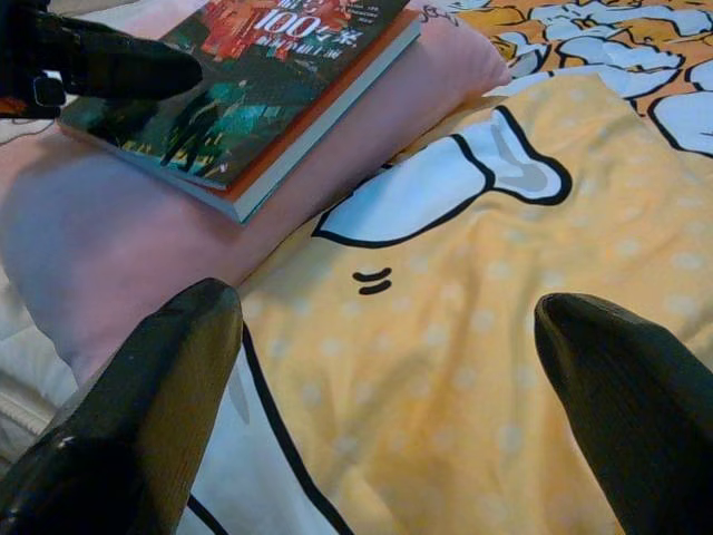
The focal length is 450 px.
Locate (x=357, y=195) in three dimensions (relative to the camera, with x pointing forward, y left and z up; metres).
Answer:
(0.302, -0.001, 0.046)

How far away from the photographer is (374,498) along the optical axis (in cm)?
19.9

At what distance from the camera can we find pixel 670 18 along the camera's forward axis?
670 mm

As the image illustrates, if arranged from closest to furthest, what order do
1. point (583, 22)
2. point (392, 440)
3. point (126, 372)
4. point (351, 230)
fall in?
point (126, 372), point (392, 440), point (351, 230), point (583, 22)

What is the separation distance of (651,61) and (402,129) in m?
0.393

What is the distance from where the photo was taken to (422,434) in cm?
19.6

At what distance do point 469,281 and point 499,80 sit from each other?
248 millimetres

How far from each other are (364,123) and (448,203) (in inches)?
3.31

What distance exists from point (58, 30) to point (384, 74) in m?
0.186

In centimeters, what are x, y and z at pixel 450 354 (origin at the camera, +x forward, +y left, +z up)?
(20.7, -4.3, -4.1)

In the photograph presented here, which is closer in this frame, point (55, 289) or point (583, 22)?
point (55, 289)

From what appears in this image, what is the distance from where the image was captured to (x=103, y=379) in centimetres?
6.4

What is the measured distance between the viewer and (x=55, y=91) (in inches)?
8.57

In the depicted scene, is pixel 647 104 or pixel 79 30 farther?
pixel 647 104

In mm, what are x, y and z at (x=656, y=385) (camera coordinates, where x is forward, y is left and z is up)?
(65, -43, -17)

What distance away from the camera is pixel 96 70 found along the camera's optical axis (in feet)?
0.727

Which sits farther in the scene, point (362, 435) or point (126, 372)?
point (362, 435)

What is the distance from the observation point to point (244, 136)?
0.771ft

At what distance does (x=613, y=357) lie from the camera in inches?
2.95

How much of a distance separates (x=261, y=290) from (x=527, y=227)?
15.5 cm

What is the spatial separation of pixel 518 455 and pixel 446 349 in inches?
2.11

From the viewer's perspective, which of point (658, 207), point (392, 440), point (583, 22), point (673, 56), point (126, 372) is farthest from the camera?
point (583, 22)

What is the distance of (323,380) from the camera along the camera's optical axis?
0.227 metres
